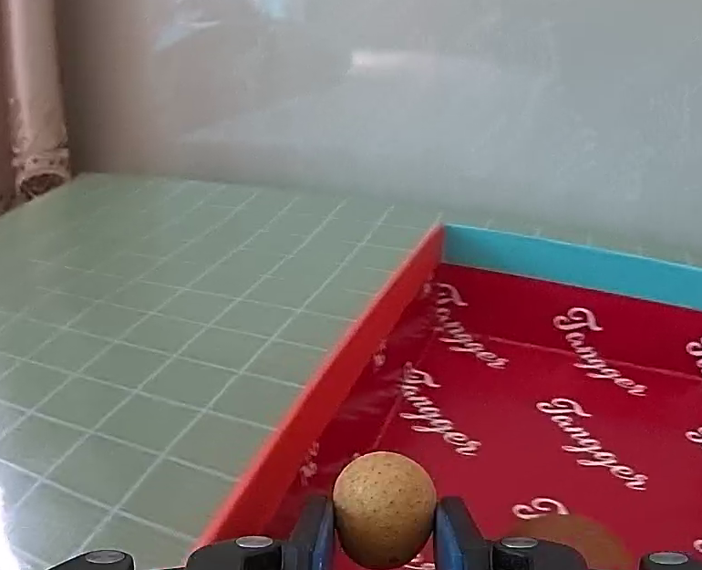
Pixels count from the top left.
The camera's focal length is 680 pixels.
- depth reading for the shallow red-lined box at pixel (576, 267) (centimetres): 30.7
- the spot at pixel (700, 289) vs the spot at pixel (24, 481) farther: spot at pixel (700, 289)
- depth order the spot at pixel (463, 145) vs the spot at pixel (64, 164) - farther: spot at pixel (64, 164)
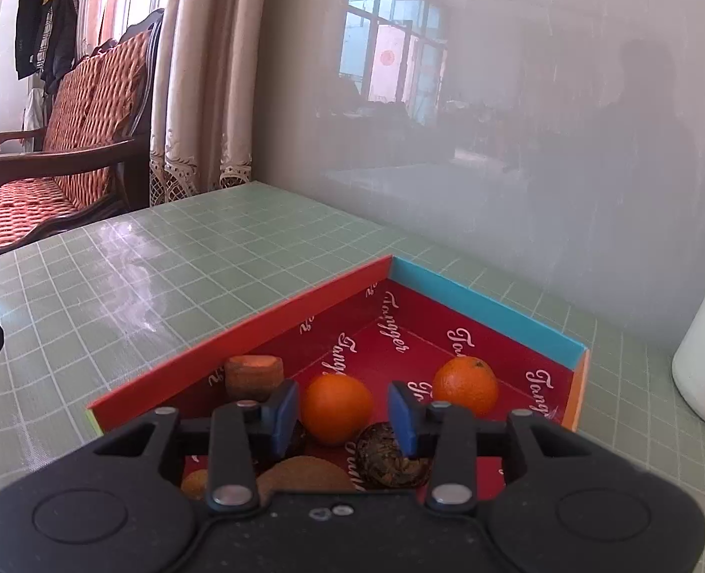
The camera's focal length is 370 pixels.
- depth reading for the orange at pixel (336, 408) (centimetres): 17.9
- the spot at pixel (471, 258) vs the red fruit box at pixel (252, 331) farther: spot at pixel (471, 258)
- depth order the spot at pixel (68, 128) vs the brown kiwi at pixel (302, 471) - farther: spot at pixel (68, 128)
